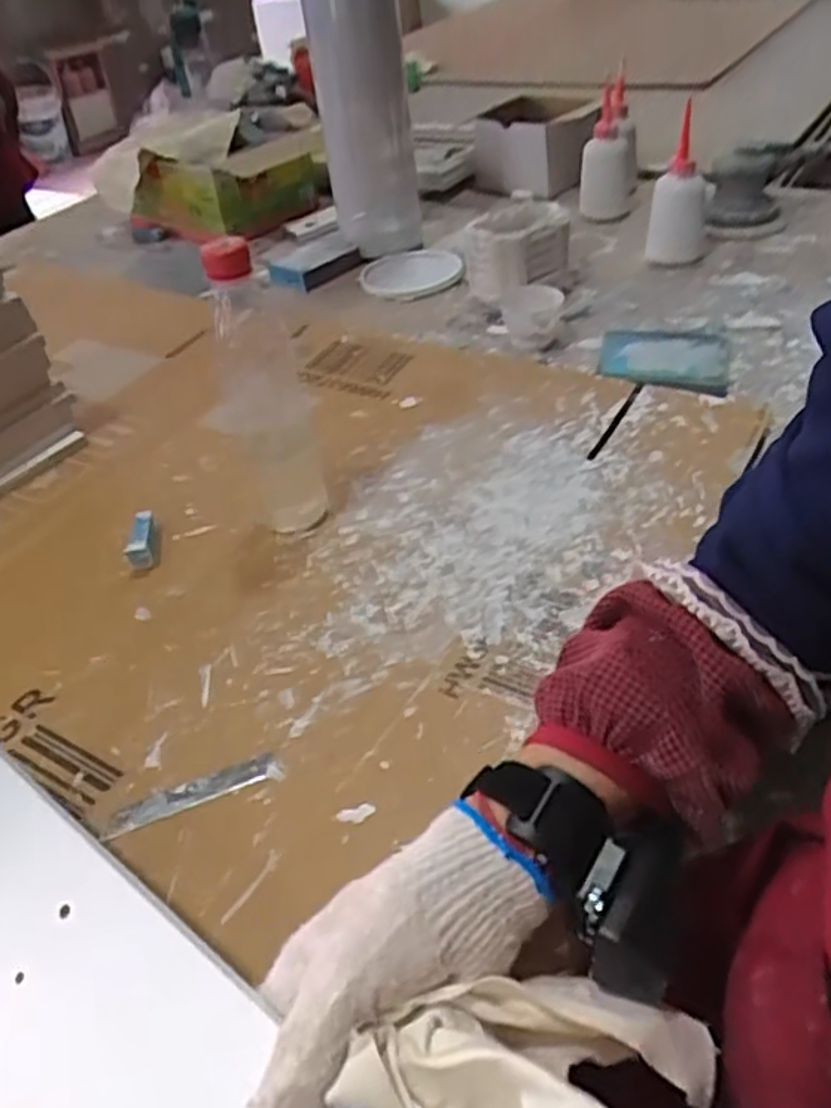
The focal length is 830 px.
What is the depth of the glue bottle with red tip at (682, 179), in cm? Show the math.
Opposite edges: (688, 99), (687, 265)
Actual span ≈ 19.6 cm
Span in pixels = √((688 − 687)² + (265 − 99)²) = 166 px
Depth = focal length × actual span / span in pixels = 830 × 19.6 / 166 = 98.0 cm
